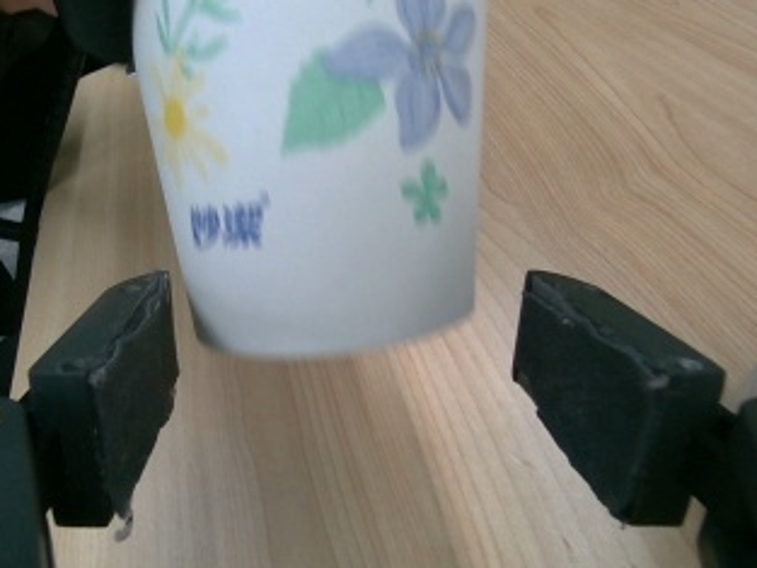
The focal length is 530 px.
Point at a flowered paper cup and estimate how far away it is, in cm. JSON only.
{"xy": [313, 85], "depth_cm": 7.4}
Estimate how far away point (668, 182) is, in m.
0.227
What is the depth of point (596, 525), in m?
0.157
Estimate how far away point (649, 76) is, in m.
0.271
